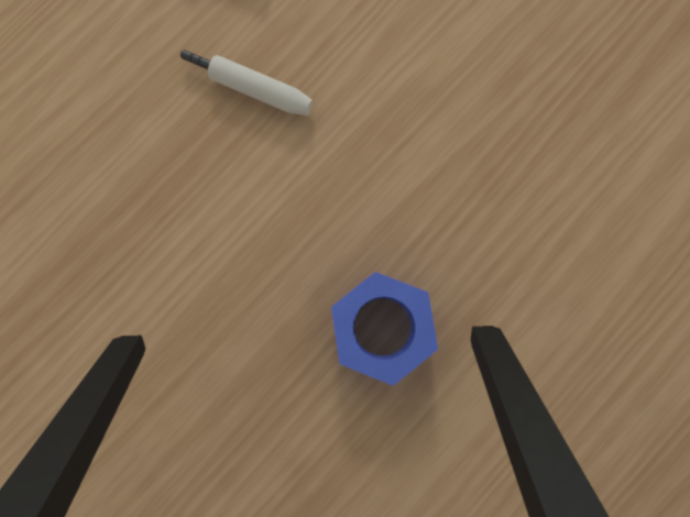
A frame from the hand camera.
sensor-to-point (482,283) distance: 0.175 meters
the plug at (252,84) distance to camera: 0.178 meters
the nut at (418,329) depth (from camera): 0.157 meters
estimated depth of point (215,262): 0.180 meters
the nut at (418,329) / the plug at (252,84) distance: 0.106 meters
point (222,364) distance from viewpoint: 0.175 meters
